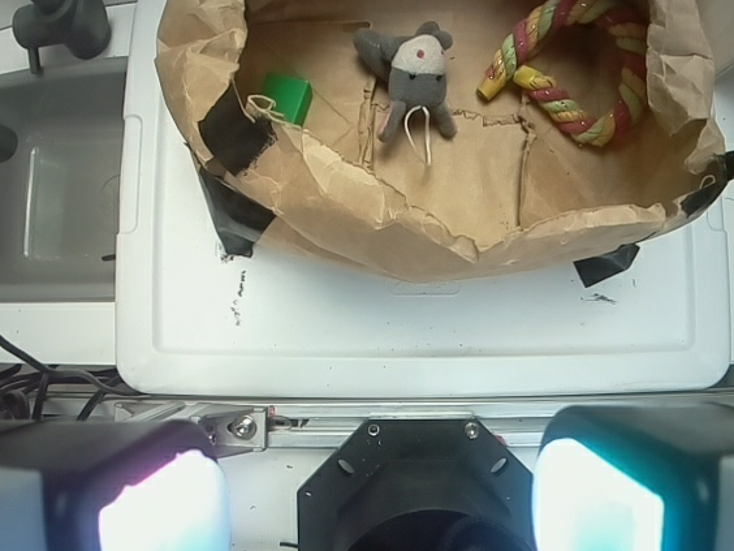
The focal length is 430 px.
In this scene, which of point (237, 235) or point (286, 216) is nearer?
point (286, 216)

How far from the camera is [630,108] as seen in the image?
0.848 feet

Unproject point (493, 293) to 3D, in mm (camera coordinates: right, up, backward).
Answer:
(84, -12, -284)

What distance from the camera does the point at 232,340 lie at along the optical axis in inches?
11.17

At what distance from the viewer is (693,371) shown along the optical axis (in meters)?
0.28

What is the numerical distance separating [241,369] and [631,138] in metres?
0.30

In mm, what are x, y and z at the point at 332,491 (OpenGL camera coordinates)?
(-21, -129, -249)

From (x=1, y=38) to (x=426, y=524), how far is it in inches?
18.80

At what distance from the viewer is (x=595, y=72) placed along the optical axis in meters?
0.29

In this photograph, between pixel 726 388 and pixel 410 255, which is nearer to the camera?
pixel 410 255

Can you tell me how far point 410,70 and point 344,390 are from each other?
0.20 metres

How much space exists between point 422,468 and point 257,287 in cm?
15.4

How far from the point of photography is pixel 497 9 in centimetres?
30.2

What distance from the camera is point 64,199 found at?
1.174 ft

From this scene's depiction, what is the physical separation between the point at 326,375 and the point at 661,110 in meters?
0.24

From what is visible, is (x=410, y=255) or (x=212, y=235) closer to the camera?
(x=410, y=255)

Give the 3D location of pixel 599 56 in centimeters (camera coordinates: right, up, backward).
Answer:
(15.7, 14.8, -28.4)

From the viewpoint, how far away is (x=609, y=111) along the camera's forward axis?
27.1cm

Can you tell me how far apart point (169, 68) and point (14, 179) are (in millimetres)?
270

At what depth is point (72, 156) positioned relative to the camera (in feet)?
1.17

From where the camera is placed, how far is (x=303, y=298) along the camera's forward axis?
28.6 centimetres
